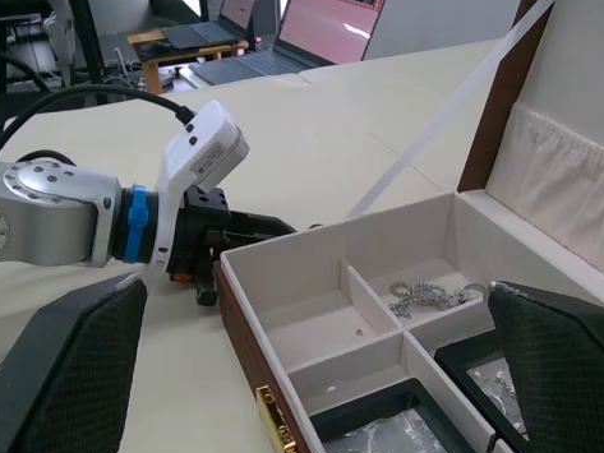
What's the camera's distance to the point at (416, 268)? It's about 337 mm away.
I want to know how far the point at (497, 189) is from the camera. Its depth is about 323 mm.
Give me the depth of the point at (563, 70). That's 282 mm.
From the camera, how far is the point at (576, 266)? Maybe 267 mm.
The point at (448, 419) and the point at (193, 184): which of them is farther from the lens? The point at (193, 184), by depth.
